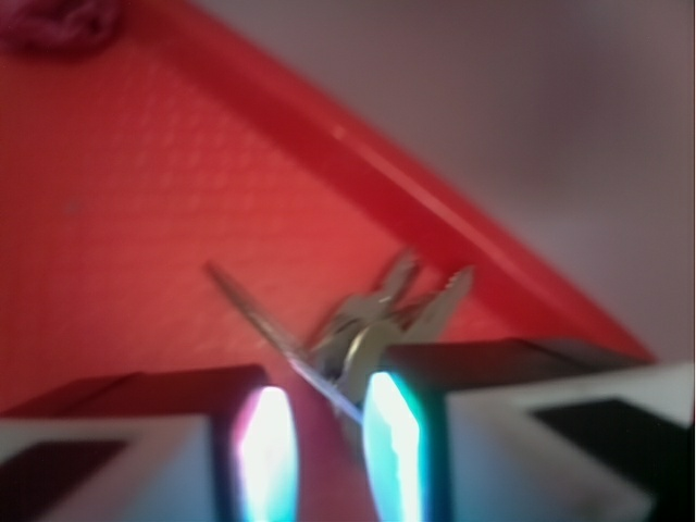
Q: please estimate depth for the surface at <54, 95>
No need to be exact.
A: 11 centimeters
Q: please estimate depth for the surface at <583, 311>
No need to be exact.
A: 11 centimeters
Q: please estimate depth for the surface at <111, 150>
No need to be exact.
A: 11 centimeters
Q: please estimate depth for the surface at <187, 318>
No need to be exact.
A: 10 centimeters
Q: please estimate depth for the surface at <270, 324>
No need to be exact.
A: 10 centimeters
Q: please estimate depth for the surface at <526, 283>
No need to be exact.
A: 11 centimeters
